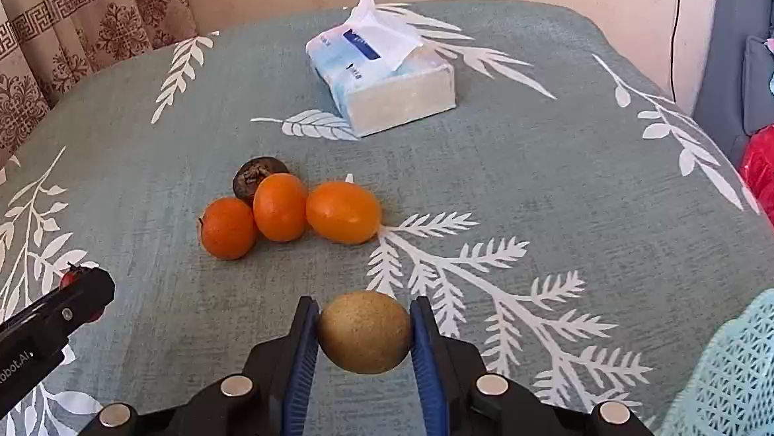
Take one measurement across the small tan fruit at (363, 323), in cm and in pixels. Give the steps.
True size: about 2.4 cm
Endpoints: (363, 291), (363, 374)
Size in the image = 374 - 291 = 83 px
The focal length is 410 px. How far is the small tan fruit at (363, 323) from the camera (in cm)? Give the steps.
Distance = focal length * true size / size in the image = 410 * 2.4 / 83 = 11.9 cm
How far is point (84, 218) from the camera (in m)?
0.300
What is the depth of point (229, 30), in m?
0.481
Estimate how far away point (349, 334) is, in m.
0.110
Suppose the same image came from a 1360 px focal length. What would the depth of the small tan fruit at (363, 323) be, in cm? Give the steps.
Distance = focal length * true size / size in the image = 1360 * 2.4 / 83 = 39.3 cm
